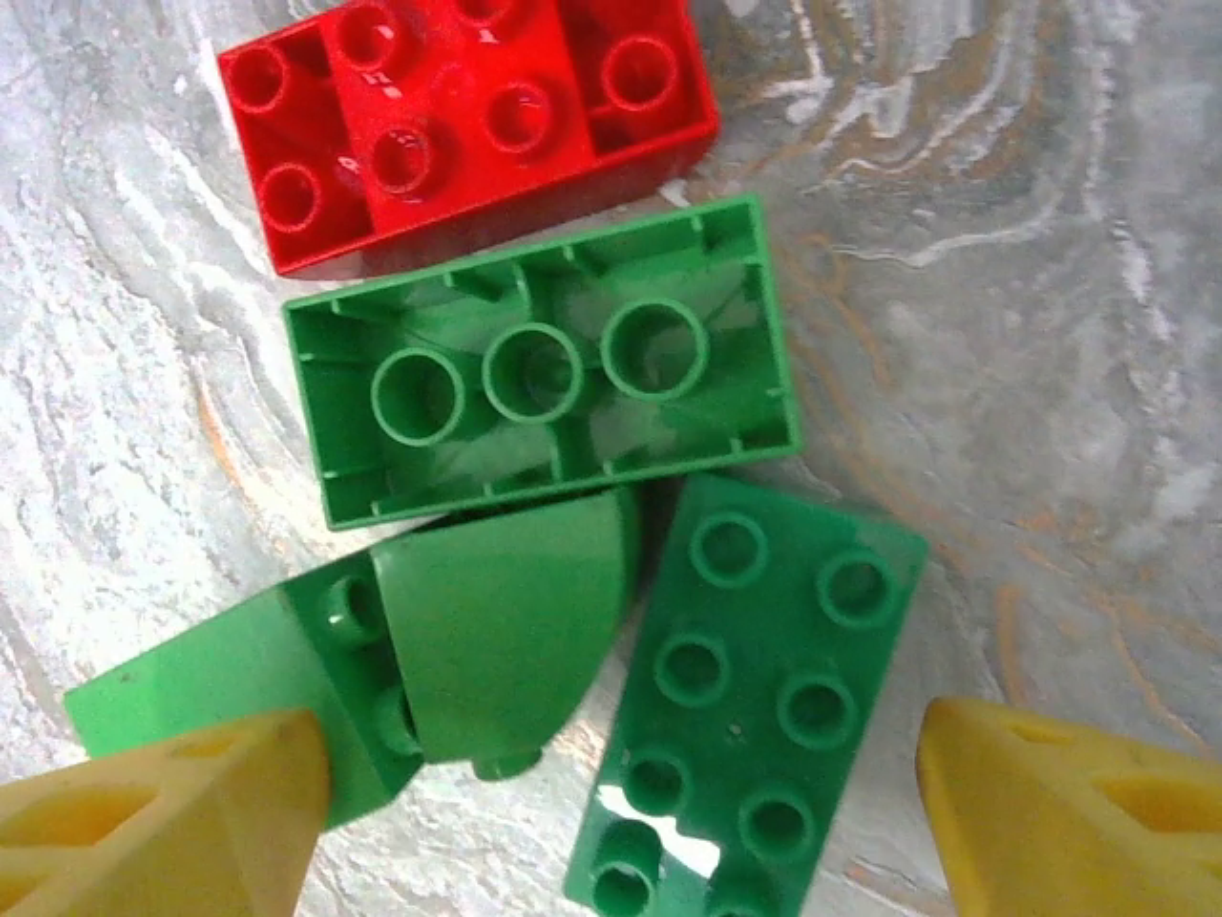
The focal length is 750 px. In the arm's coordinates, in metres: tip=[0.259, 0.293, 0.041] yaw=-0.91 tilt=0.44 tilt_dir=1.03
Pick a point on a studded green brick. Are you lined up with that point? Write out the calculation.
Studded green brick: pixel (745, 746)
Going straight down, the gripper lands at: (628, 724)
Offset right in the picture ≈ 0.015 m
Offset up in the picture ≈ -0.002 m
Picture right, in the arm's axes = (cos(yaw), sin(yaw)) = (cos(-0.91), sin(-0.91)) = (0.614, -0.790)
Picture up, in the arm's axes = (-sin(yaw), cos(yaw)) = (0.790, 0.614)
Move = offset right × picture right + offset up × picture up = 0.015 × (0.614, -0.790) + (-0.002) × (0.790, 0.614) = (0.008, -0.013) m
Target = tip + move = (0.259, 0.293) + (0.008, -0.013) = (0.267, 0.280) m
Length of the move = √(0.008² + (-0.013)²) = 0.015 m
Lined up (within 0.02 m)? 0.015 < 0.02, so yes
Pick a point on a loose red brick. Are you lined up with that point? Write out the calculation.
Loose red brick: pixel (459, 115)
Going straight down, the gripper lands at: (628, 724)
Offset right in the picture ≈ -0.021 m
Offset up in the picture ≈ 0.081 m
Picture right, in the arm's axes = (cos(yaw), sin(yaw)) = (cos(-0.91), sin(-0.91)) = (0.614, -0.790)
Picture up, in the arm's axes = (-sin(yaw), cos(yaw)) = (0.790, 0.614)
Move = offset right × picture right + offset up × picture up = -0.021 × (0.614, -0.790) + 0.081 × (0.790, 0.614) = (0.051, 0.066) m
Target = tip + move = (0.259, 0.293) + (0.051, 0.066) = (0.310, 0.359) m
Length of the move = √(0.051² + 0.066²) = 0.083 m
Lined up (within 0.02 m)? 0.083 ≥ 0.02, so no
